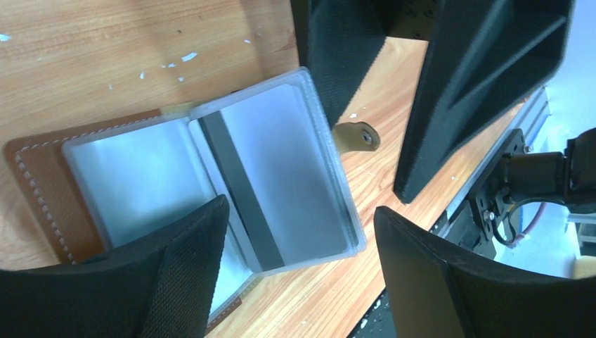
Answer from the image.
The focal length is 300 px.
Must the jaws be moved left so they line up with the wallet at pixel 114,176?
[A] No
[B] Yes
B
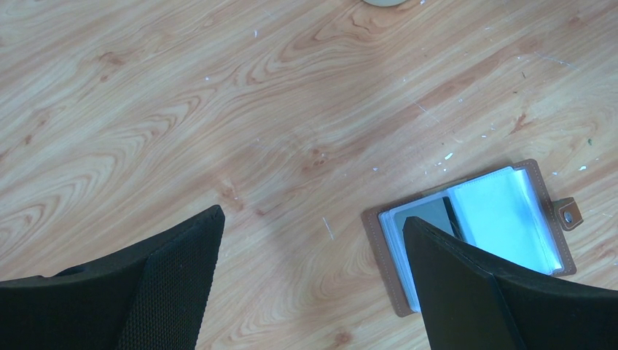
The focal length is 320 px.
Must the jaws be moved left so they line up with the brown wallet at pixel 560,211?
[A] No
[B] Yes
A
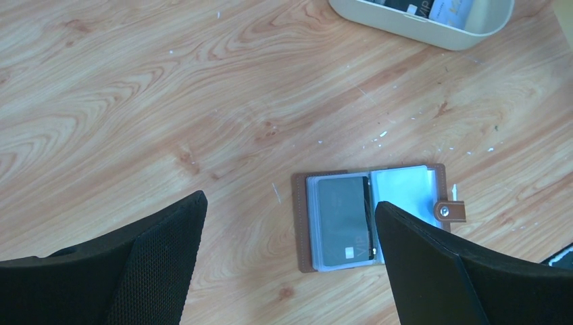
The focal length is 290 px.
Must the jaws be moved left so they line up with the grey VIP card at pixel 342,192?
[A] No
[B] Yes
A
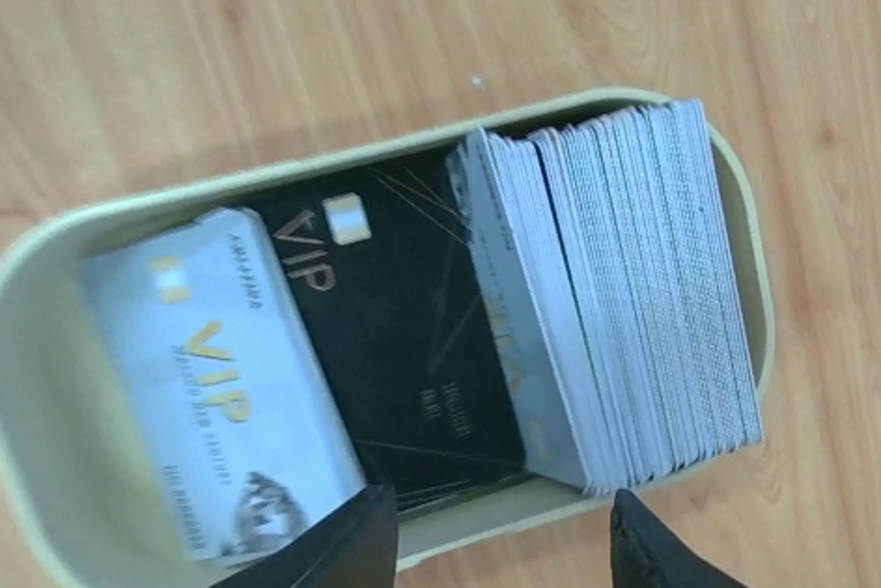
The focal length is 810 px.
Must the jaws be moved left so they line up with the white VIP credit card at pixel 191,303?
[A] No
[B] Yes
B
